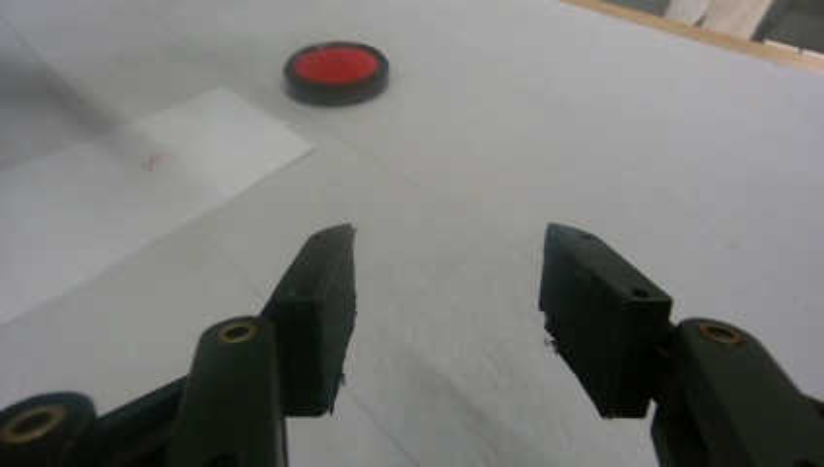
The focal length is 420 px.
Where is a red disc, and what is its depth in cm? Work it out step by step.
Pixel: (339, 63)
Opposite edges: (294, 64), (377, 64)
Size in pixels = 377 − 294 = 83 px
Physical size ≈ 5.5 cm
Depth = focal length × physical size ÷ size in pixels = 420 × 5.5 ÷ 83 = 27.8 cm
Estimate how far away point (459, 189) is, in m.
0.21
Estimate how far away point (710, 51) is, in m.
0.33
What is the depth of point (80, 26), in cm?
34.3
